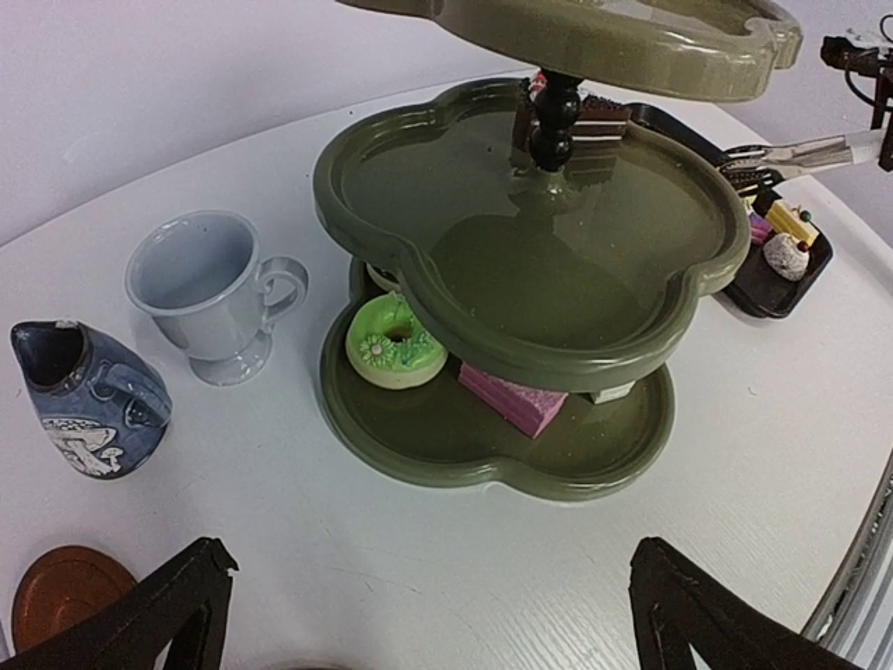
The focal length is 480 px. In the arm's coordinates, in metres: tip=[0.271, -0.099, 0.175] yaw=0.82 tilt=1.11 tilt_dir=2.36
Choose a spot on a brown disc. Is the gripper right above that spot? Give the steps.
Brown disc: pixel (73, 582)
Going straight down, the gripper lands at: (412, 618)
Gap right in the image ≈ -0.211 m
Gap up in the image ≈ -0.012 m (as if seen from straight overhead; perspective puts the point's pixel above the landing spot)
Image right, in the arm's axes = (cos(yaw), sin(yaw)) = (cos(0.82), sin(0.82)) = (0.682, 0.731)
Image up, in the arm's axes = (-sin(yaw), cos(yaw)) = (-0.731, 0.682)
Move = gap right × image right + gap up × image up = -0.211 × (0.682, 0.731) + (-0.012) × (-0.731, 0.682) = (-0.135, -0.162) m
Target = tip + move = (0.271, -0.099) + (-0.135, -0.162) = (0.136, -0.261) m
Length of the move = √((-0.135)² + (-0.162)²) = 0.211 m
Lined up (within 0.02 m)? 0.211 ≥ 0.02, so no
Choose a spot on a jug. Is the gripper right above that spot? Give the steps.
Jug: pixel (101, 401)
Going straight down, the gripper lands at: (412, 618)
Gap right in the image ≈ -0.186 m
Gap up in the image ≈ 0.091 m
Image right, in the arm's axes = (cos(yaw), sin(yaw)) = (cos(0.82), sin(0.82)) = (0.682, 0.731)
Image up, in the arm's axes = (-sin(yaw), cos(yaw)) = (-0.731, 0.682)
Move = gap right × image right + gap up × image up = -0.186 × (0.682, 0.731) + 0.091 × (-0.731, 0.682) = (-0.193, -0.074) m
Target = tip + move = (0.271, -0.099) + (-0.193, -0.074) = (0.078, -0.173) m
Length of the move = √((-0.193)² + (-0.074)²) = 0.207 m
Lined up (within 0.02 m)? 0.207 ≥ 0.02, so no
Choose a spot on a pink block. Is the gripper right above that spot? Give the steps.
Pink block: pixel (532, 408)
Going straight down, the gripper lands at: (412, 618)
Gap right in the image ≈ 0.069 m
Gap up in the image ≈ 0.121 m
Image right, in the arm's axes = (cos(yaw), sin(yaw)) = (cos(0.82), sin(0.82)) = (0.682, 0.731)
Image up, in the arm's axes = (-sin(yaw), cos(yaw)) = (-0.731, 0.682)
Move = gap right × image right + gap up × image up = 0.069 × (0.682, 0.731) + 0.121 × (-0.731, 0.682) = (-0.041, 0.133) m
Target = tip + move = (0.271, -0.099) + (-0.041, 0.133) = (0.230, 0.034) m
Length of the move = √((-0.041)² + 0.133²) = 0.139 m
Lined up (within 0.02 m)? 0.139 ≥ 0.02, so no
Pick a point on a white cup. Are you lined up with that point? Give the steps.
White cup: pixel (200, 278)
Going straight down, the gripper lands at: (412, 618)
Gap right in the image ≈ -0.153 m
Gap up in the image ≈ 0.196 m
Image right, in the arm's axes = (cos(yaw), sin(yaw)) = (cos(0.82), sin(0.82)) = (0.682, 0.731)
Image up, in the arm's axes = (-sin(yaw), cos(yaw)) = (-0.731, 0.682)
Move = gap right × image right + gap up × image up = -0.153 × (0.682, 0.731) + 0.196 × (-0.731, 0.682) = (-0.248, 0.022) m
Target = tip + move = (0.271, -0.099) + (-0.248, 0.022) = (0.023, -0.077) m
Length of the move = √((-0.248)² + 0.022²) = 0.249 m
Lined up (within 0.02 m)? 0.249 ≥ 0.02, so no
